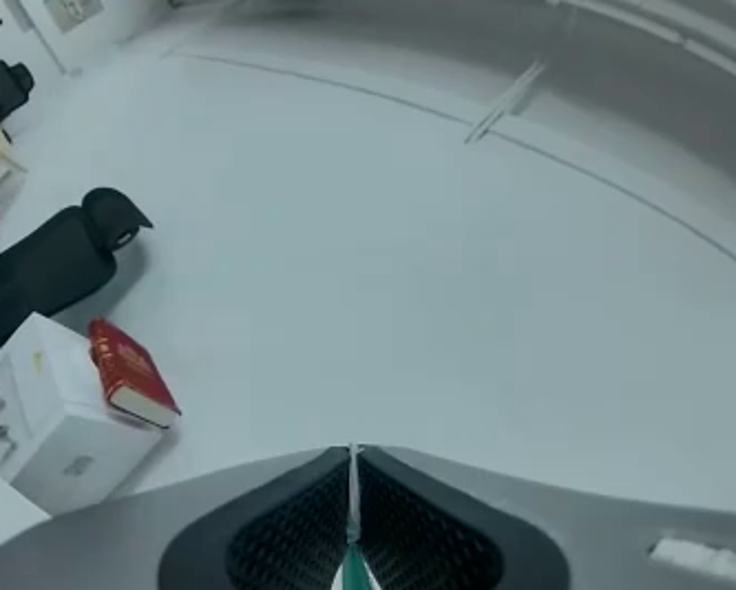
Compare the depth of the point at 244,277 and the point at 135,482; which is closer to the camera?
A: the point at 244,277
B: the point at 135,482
B
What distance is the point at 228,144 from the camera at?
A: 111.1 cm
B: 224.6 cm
A
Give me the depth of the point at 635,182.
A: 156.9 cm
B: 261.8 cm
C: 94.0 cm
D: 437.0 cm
C
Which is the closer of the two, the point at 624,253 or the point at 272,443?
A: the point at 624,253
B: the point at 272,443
B
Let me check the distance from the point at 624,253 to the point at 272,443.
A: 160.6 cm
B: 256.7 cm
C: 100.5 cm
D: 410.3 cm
C
